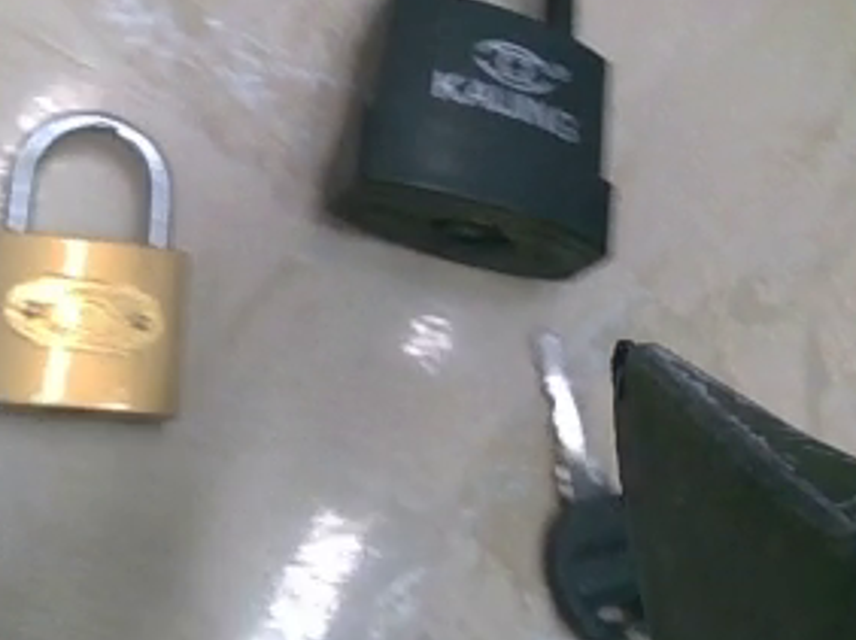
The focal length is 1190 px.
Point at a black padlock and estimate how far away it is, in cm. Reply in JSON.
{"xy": [472, 156], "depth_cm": 22.9}
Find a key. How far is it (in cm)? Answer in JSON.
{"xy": [584, 547], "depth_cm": 23.6}
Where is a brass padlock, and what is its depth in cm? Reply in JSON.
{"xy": [80, 313], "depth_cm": 21.0}
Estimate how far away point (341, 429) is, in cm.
23.2
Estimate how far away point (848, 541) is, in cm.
8.6
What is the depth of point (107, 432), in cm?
21.6
